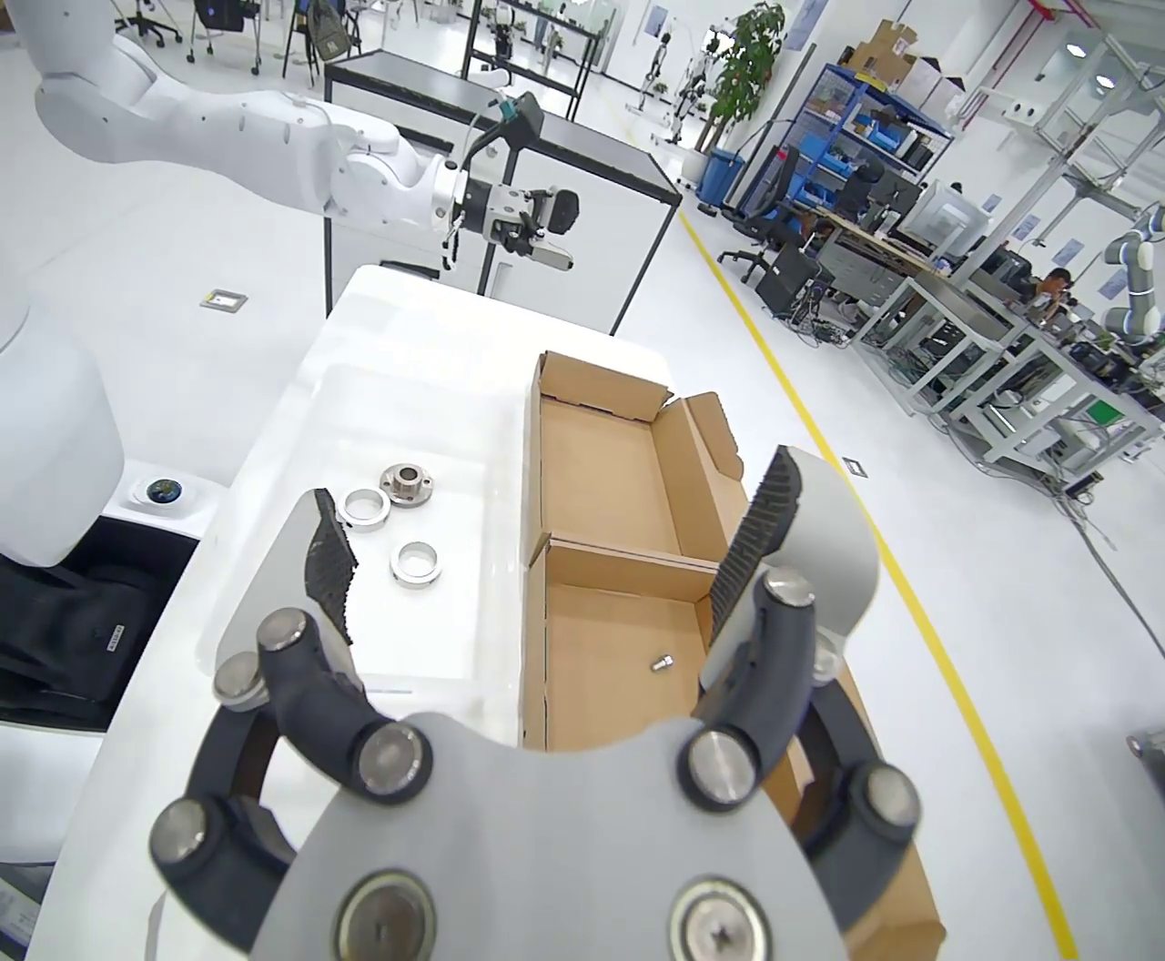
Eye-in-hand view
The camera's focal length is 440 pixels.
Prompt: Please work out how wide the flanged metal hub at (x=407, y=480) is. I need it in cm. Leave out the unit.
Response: 5.3

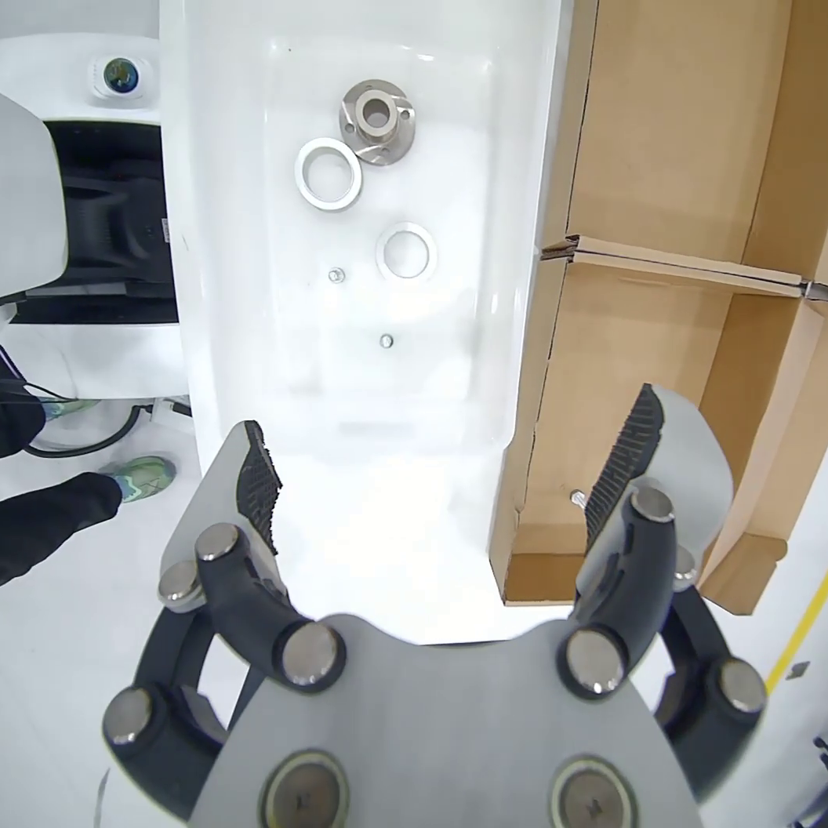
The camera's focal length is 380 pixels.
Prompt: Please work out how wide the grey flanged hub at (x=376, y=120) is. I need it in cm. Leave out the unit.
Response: 5.4

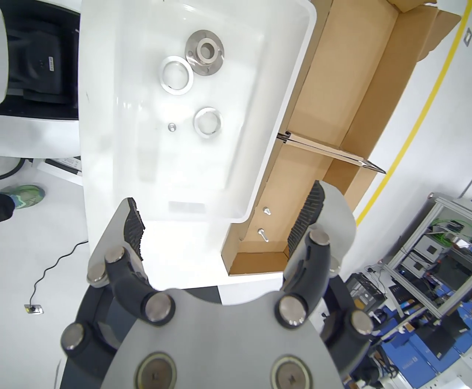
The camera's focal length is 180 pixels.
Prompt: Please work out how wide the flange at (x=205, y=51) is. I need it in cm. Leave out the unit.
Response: 5.4

